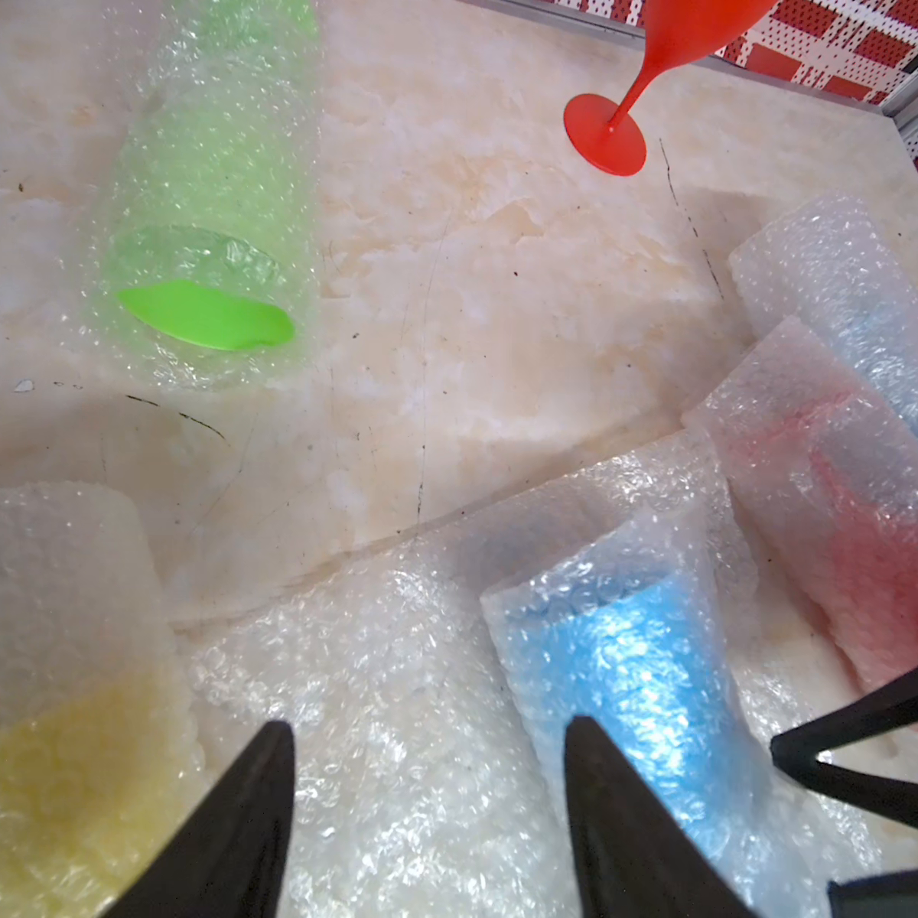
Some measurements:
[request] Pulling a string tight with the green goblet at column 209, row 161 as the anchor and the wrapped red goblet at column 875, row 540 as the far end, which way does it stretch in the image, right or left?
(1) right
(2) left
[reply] 1
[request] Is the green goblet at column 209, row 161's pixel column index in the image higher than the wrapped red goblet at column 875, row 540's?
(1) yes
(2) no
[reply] 2
